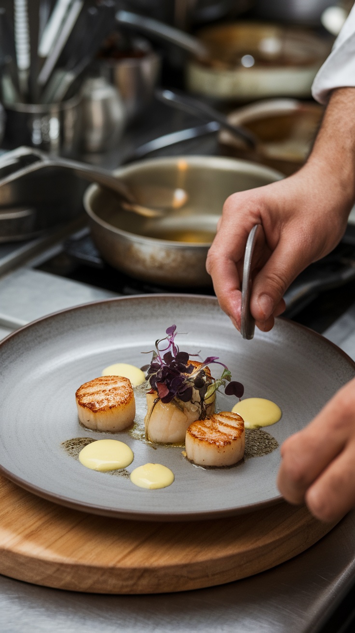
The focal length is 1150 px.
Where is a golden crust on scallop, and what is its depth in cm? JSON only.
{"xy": [217, 428], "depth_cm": 83.8}
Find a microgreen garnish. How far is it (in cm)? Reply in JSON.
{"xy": [184, 373], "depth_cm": 87.4}
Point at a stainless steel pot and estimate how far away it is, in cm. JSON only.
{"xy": [177, 226], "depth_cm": 118.8}
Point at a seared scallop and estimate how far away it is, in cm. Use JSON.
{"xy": [174, 414], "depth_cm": 85.1}
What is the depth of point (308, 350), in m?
0.93
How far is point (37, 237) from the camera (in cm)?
119.1
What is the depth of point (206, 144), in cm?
146.9
